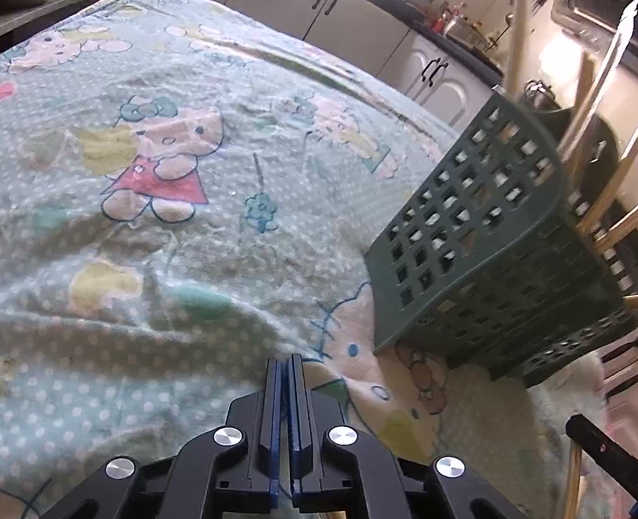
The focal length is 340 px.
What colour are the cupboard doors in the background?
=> White
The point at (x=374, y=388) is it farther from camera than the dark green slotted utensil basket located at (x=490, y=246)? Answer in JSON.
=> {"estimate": true}
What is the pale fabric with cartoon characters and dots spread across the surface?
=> A tablecloth
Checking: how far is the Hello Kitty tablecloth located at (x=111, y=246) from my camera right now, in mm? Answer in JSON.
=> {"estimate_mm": 119}
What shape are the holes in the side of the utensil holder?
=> The holes are small and roughly square.
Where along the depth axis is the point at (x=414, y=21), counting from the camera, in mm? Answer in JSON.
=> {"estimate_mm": 1304}
